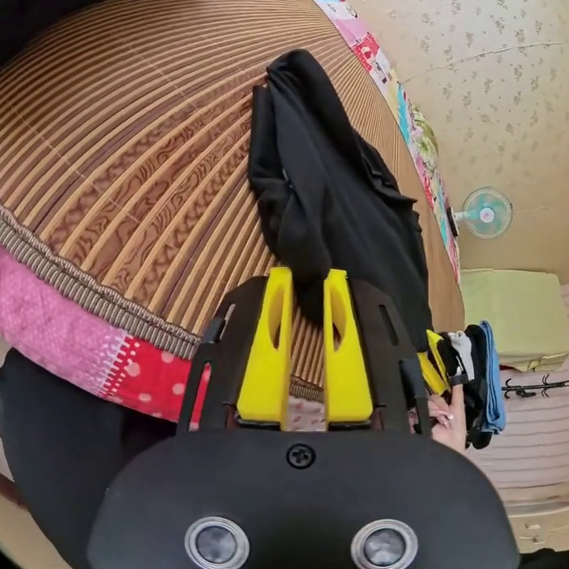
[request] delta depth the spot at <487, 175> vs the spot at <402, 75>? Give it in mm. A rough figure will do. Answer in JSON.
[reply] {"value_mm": 230}
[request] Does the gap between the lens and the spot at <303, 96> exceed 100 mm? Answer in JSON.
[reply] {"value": true}
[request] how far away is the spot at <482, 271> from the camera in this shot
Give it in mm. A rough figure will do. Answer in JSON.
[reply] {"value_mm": 1781}
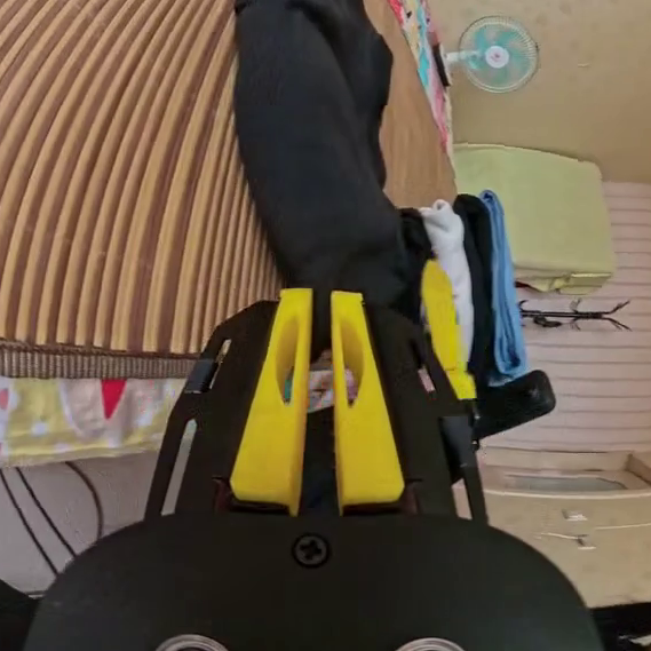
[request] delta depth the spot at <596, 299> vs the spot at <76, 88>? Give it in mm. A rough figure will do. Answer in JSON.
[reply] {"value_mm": 1804}
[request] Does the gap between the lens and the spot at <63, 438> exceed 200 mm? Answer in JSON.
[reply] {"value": false}
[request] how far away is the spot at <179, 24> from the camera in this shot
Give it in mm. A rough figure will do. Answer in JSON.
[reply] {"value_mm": 110}
